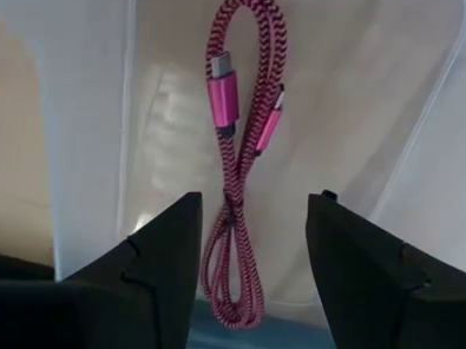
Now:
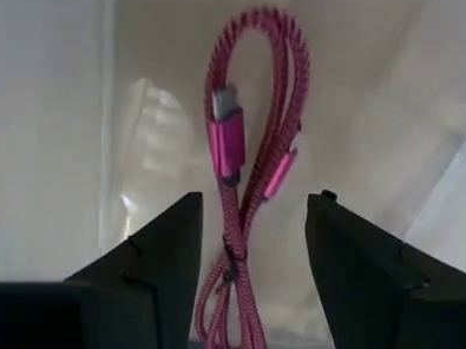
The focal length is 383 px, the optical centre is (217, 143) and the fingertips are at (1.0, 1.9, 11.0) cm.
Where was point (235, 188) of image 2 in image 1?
[231, 140]
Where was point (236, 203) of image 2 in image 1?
[233, 153]
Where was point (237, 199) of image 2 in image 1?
[234, 150]
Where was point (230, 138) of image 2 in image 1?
[226, 93]
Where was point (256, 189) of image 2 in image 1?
[250, 142]
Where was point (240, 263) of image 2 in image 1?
[237, 209]
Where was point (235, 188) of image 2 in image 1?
[231, 140]
